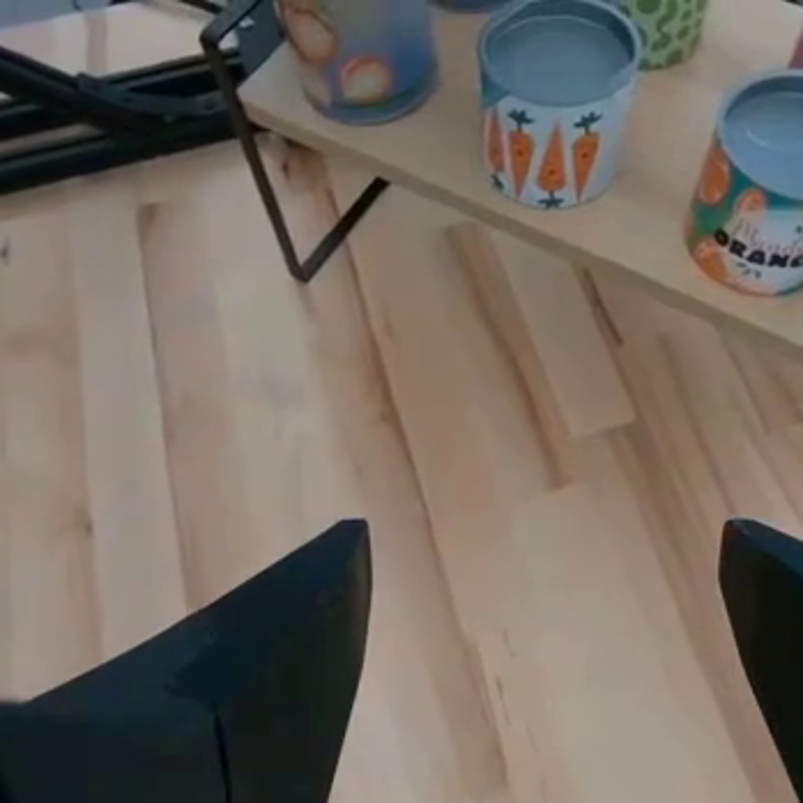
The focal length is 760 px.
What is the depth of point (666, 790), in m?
0.363
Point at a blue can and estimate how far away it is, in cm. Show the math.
Position in the image: (362, 42)
Endpoints: (297, 62), (436, 62)
Size in pixels = 436 - 297 = 139 px
Real size ~ 6.3 cm
Depth = focal length * real size / size in pixels = 760 * 6.3 / 139 = 34.4 cm
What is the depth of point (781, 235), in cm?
27.8
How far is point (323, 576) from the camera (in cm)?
8.6
